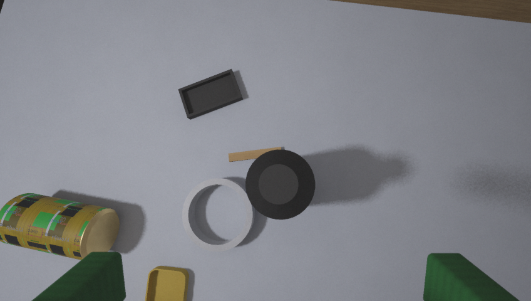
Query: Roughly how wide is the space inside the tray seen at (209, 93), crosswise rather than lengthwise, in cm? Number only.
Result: 3.7
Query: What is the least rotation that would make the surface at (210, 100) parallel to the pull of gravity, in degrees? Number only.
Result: 90
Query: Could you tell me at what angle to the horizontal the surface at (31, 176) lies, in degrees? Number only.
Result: 0
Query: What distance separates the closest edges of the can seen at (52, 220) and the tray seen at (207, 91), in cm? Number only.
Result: 15.6
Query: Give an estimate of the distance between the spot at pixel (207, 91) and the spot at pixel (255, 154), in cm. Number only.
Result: 11.6
